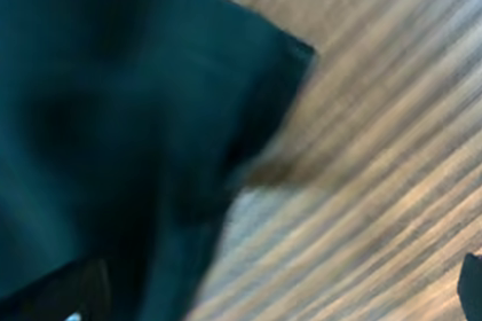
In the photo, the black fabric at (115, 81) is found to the left of the gripper.
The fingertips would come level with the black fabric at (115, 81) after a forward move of 3.0 cm.
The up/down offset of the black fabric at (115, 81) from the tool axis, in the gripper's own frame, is 4.1 cm up.
